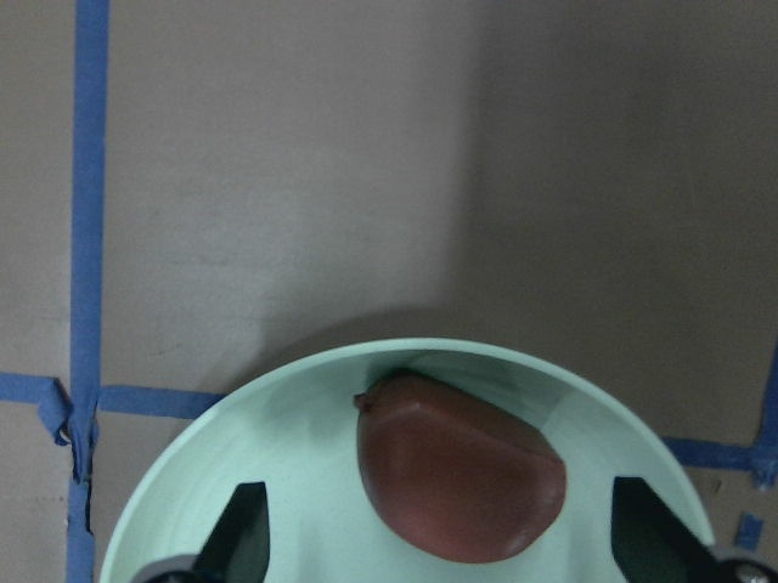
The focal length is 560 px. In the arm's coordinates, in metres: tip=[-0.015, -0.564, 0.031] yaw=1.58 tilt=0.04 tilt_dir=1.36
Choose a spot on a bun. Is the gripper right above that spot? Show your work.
Bun: pixel (461, 485)
Where the gripper would land: (436, 495)
Gap right in the picture ~ 0.006 m
Gap up in the picture ~ 0.007 m
Picture right, in the arm's axes = (cos(yaw), sin(yaw)) = (cos(1.58), sin(1.58)) = (-0.009, 1.000)
Picture up, in the arm's axes = (-sin(yaw), cos(yaw)) = (-1.000, -0.009)
Move = gap right * picture right + gap up * picture up = 0.006 * (-0.009, 1.000) + 0.007 * (-1.000, -0.009) = (-0.007, 0.006) m
Goal = tip + move = (-0.015, -0.564) + (-0.007, 0.006) = (-0.022, -0.558) m
Distance to move = sqrt((-0.007)**2 + 0.006**2) = 0.009 m
Lined up (within 0.02 m)? 0.009 < 0.02, so yes
